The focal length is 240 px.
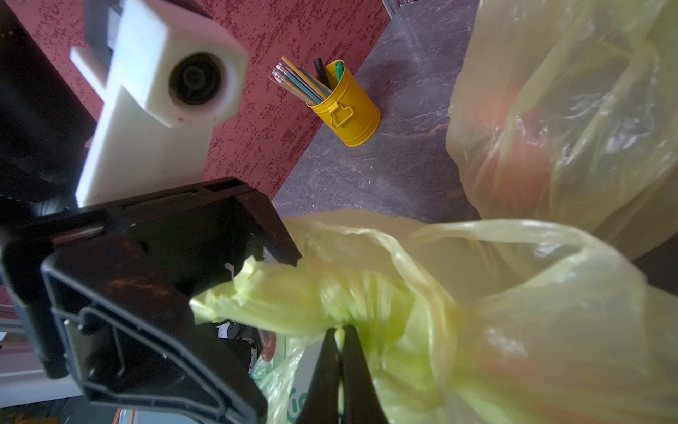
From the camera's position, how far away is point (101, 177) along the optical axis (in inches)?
3.98

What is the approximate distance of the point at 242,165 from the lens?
1.940ft

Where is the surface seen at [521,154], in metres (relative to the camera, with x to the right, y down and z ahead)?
(0.135, -0.036, 0.172)

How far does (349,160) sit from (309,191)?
0.360 feet

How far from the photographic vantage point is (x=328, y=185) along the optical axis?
1.601 ft

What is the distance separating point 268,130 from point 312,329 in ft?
1.846

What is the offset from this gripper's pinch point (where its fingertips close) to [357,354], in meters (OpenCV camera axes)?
(0.007, -0.006, -0.017)

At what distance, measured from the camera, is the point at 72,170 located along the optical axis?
0.130 meters

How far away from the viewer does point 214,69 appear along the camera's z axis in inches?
3.53

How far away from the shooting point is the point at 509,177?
18.3cm

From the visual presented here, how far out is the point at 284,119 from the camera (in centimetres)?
60.0

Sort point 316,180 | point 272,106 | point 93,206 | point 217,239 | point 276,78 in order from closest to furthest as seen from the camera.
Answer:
point 93,206 < point 217,239 < point 276,78 < point 316,180 < point 272,106

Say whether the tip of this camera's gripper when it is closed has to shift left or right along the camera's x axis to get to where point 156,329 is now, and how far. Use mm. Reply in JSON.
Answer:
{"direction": "left", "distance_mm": 56}

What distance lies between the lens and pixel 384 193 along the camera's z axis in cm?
38.3

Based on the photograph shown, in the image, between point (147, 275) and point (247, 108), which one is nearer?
point (147, 275)

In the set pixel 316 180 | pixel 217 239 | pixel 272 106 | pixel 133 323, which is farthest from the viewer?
pixel 272 106

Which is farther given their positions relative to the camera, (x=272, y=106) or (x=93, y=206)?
(x=272, y=106)

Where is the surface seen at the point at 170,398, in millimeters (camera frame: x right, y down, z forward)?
(-60, 65, 87)

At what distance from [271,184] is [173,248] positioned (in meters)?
0.555

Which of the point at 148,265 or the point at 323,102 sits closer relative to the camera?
the point at 148,265

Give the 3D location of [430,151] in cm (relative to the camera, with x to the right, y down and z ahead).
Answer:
(14.3, -7.8, 35.6)

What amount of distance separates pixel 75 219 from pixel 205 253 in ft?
0.169

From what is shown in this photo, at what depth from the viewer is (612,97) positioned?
0.128m

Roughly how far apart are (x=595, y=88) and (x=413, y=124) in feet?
0.908

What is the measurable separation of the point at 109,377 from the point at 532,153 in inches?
10.07

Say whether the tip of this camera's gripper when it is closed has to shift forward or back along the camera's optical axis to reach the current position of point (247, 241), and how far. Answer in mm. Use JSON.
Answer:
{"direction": "forward", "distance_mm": 41}

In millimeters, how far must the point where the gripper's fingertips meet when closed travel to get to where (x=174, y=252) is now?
84
